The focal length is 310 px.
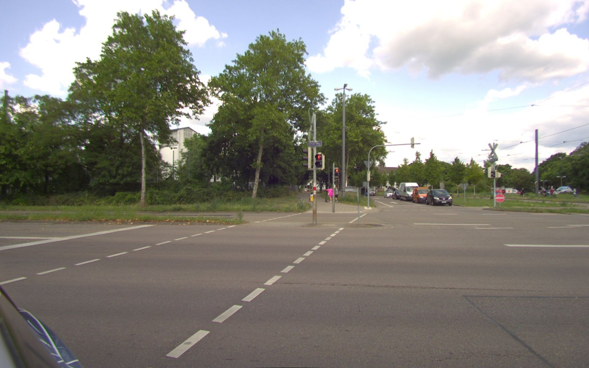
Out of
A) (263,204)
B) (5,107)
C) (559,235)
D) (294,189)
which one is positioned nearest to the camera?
(559,235)

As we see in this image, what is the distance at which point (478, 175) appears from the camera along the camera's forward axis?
49.4 meters

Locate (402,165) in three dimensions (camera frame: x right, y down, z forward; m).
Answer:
(20.70, -3.14, 56.55)

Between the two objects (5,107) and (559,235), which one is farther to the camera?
(5,107)

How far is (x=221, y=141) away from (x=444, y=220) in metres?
22.8

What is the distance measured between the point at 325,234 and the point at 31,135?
28449 millimetres

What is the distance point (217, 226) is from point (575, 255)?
10133 mm

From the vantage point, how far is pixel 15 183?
26755 mm

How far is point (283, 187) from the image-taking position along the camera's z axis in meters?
39.7

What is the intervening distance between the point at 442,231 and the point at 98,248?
33.5 ft

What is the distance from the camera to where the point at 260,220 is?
15.0 metres

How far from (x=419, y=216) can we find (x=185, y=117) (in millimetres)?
18327

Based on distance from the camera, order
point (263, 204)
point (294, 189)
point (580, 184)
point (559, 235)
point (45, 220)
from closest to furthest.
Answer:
point (559, 235) → point (45, 220) → point (263, 204) → point (294, 189) → point (580, 184)

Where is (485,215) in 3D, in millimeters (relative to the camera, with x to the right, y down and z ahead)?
(11317, 1848, 17706)

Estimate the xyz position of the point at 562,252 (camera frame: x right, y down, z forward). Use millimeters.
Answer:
(6032, 1499, 6777)

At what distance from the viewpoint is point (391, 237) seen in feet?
29.5

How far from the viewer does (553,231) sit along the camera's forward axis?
1001 centimetres

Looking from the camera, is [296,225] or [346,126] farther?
[346,126]

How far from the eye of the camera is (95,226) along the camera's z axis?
1195 cm

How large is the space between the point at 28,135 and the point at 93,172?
19.0 feet

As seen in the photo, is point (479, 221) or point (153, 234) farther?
point (479, 221)

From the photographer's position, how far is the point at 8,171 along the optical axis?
2495 cm

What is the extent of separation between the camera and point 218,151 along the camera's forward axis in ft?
116
